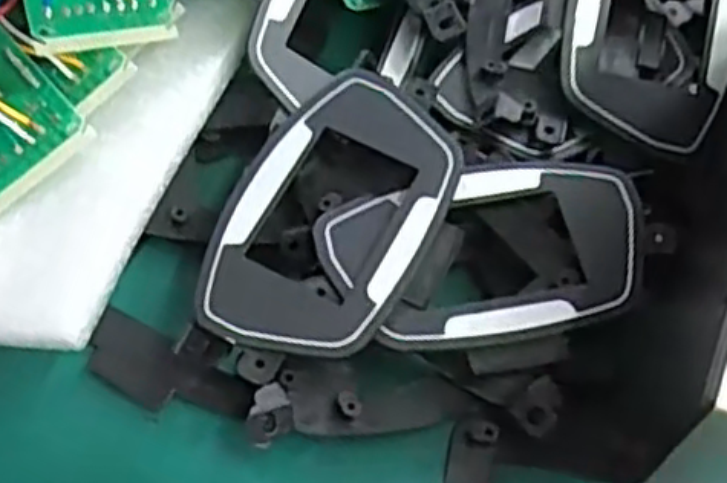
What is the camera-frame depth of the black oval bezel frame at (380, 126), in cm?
30.7
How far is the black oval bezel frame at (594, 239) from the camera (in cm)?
30.1
